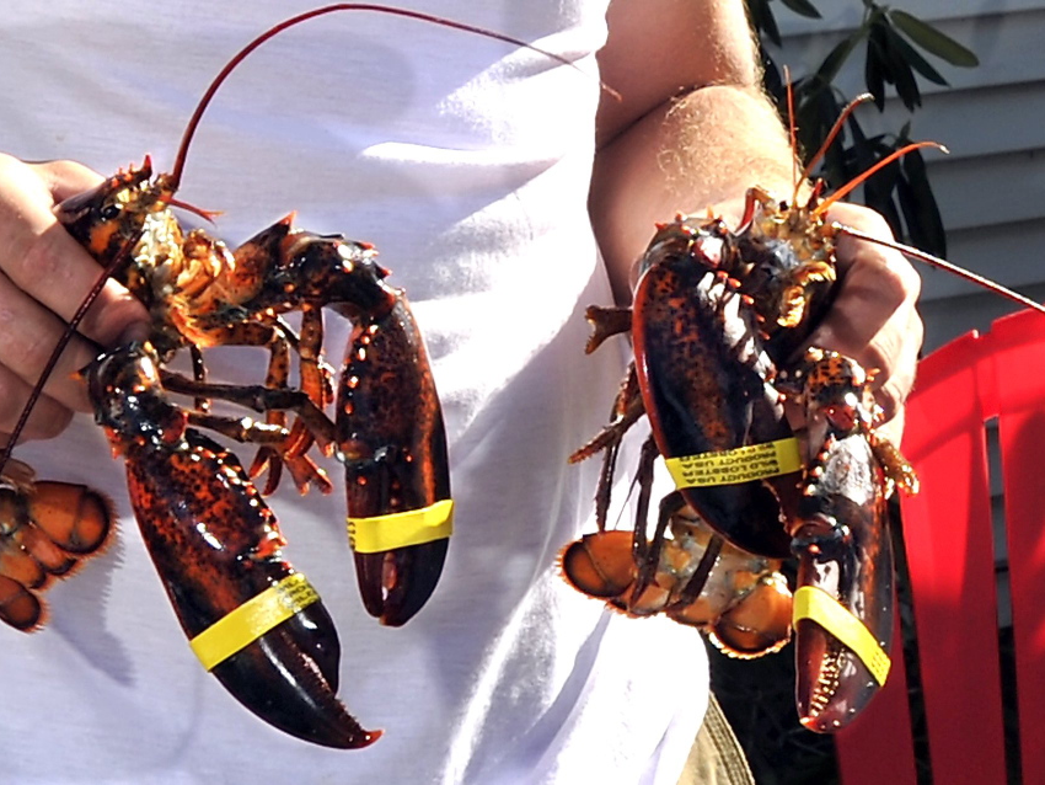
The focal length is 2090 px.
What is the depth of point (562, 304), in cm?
115.3
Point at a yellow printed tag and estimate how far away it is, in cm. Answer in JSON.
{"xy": [737, 464], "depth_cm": 97.2}
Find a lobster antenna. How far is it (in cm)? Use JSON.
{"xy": [22, 425], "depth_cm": 90.4}
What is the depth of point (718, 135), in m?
1.269
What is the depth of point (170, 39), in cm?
104.6
